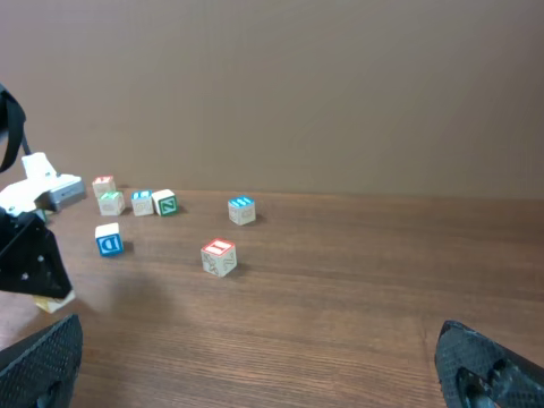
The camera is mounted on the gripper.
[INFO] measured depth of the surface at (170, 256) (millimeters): 464
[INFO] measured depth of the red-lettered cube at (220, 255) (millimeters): 413
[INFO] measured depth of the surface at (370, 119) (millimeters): 560
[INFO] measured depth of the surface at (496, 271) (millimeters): 413
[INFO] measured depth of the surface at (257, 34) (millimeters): 532
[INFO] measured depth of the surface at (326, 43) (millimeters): 522
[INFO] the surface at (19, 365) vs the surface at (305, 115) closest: surface at (19, 365)
